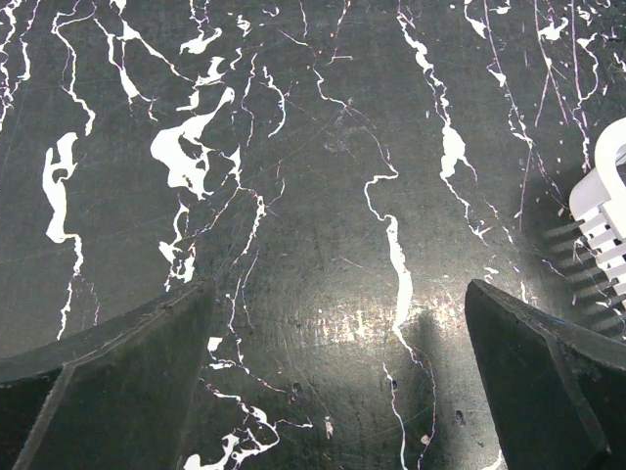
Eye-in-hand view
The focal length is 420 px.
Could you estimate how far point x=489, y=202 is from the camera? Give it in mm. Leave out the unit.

190

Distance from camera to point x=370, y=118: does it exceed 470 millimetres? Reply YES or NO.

NO

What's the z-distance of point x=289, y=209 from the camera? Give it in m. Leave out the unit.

0.188

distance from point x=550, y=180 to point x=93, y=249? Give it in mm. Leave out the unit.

207

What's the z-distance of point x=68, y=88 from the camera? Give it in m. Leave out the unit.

0.208

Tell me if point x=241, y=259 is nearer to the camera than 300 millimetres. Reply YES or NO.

YES

